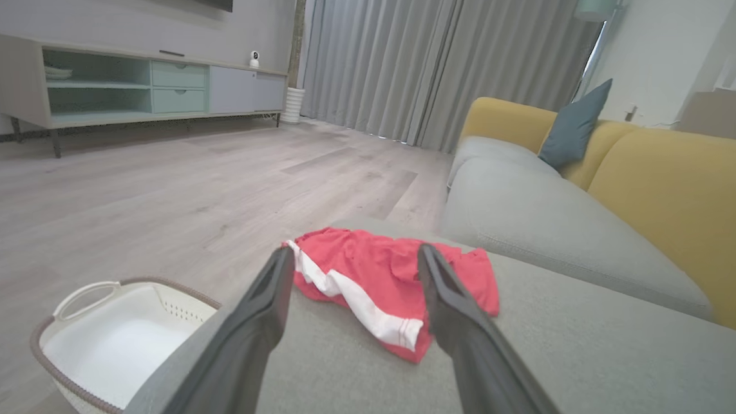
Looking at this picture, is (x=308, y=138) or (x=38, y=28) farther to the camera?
(x=308, y=138)

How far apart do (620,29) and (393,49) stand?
2098 mm

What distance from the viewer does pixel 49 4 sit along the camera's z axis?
57.55 inches

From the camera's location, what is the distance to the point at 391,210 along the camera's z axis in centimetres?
168.0

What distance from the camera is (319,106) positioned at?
4137 mm

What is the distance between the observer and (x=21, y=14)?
136.0cm

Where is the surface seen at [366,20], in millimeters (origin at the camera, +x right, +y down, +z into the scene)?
(-17, -2131, 3701)

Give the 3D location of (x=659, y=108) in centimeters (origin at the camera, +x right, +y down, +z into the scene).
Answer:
(160.1, -54.3, 176.3)

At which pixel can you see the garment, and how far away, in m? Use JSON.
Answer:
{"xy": [386, 272], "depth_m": 0.349}

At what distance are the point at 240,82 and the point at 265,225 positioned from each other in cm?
168.8

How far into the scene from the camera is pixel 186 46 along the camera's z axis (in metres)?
2.31

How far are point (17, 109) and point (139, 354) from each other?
1.62 metres

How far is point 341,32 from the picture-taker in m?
3.81

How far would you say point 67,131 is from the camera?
1.71 metres

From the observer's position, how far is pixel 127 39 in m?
1.89

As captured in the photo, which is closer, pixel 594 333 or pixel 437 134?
pixel 594 333

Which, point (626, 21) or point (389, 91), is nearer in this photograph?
point (626, 21)

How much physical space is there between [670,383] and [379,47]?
3.99m
